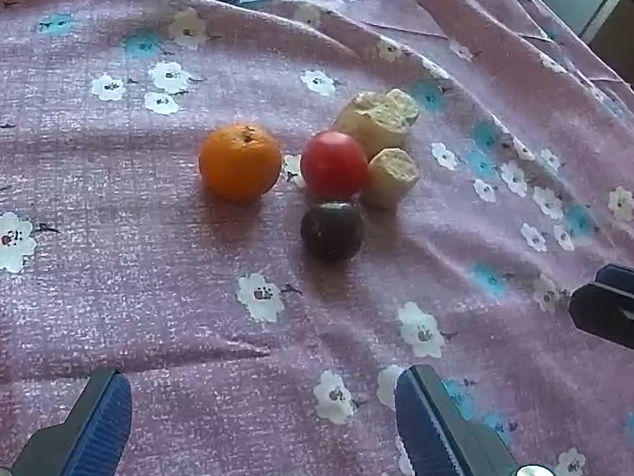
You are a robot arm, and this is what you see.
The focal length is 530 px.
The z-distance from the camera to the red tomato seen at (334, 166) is 9 inches.
